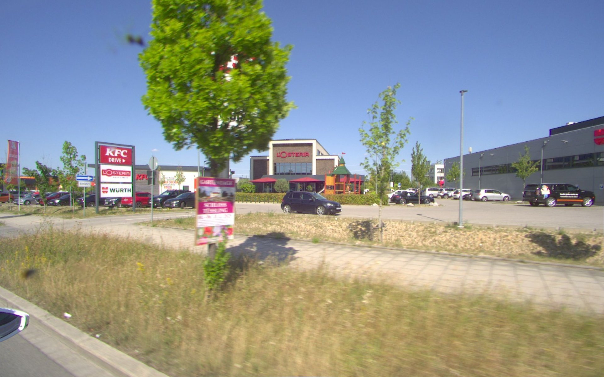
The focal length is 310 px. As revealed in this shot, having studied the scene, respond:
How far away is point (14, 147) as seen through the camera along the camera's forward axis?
95.5 ft

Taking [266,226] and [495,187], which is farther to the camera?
[495,187]

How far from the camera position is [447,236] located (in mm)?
13384

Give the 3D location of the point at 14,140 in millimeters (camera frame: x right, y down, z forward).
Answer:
(-27122, -4853, 29080)

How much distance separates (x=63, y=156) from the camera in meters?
25.9

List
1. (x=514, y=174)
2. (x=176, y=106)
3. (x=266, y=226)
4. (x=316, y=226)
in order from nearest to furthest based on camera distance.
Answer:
(x=176, y=106), (x=266, y=226), (x=316, y=226), (x=514, y=174)

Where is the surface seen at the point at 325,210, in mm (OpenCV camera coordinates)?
(1410, 988, 19089)

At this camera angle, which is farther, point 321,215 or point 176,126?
point 321,215

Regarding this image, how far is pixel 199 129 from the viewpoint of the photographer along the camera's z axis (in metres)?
4.37

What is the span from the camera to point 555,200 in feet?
84.0

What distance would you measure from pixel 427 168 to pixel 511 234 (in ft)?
56.7

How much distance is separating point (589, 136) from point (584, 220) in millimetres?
17420

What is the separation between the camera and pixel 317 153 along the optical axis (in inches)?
2064

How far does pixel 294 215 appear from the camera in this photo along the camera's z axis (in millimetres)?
19361

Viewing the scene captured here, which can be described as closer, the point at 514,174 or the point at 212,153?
the point at 212,153

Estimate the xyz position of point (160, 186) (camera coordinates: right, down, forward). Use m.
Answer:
(-27.45, -1.45, 59.97)

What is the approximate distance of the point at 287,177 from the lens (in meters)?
47.7

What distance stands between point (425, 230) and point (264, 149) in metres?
11.4

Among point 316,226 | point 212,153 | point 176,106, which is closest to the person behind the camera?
point 176,106

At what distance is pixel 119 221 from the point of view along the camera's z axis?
14.6 metres

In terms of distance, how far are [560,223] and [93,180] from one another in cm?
2467

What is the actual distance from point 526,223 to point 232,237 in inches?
627

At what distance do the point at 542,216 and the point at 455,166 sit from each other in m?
28.9
